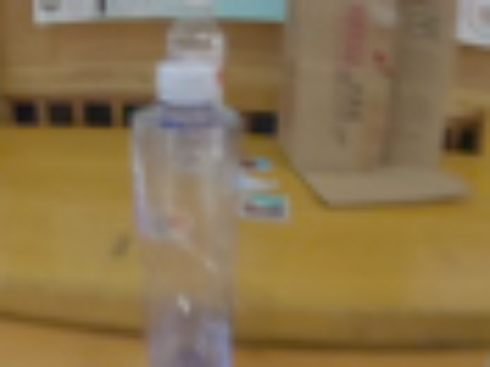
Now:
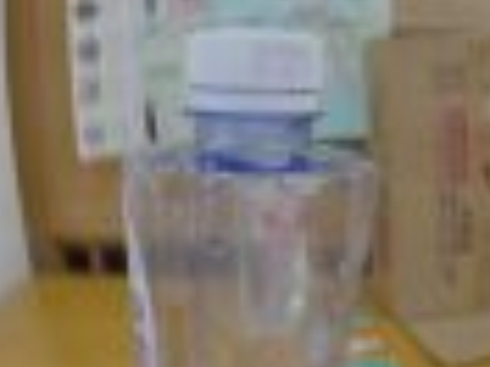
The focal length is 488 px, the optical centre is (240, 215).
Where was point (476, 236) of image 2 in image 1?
[364, 109]
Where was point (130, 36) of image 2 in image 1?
out of view
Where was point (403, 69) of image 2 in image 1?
out of view
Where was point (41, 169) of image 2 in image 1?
out of view
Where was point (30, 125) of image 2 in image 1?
out of view
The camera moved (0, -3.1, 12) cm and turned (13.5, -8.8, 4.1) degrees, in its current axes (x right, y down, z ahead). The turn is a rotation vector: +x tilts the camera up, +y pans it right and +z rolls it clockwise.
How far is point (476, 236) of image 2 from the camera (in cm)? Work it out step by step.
Match in image 1: (364, 109)
Lens distortion: too large to triangulate
Depth by eye ≈ 45.8 cm
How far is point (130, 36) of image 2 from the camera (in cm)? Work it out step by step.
Match in image 1: out of view, so can't triangulate
Depth by eye ≈ 68.7 cm
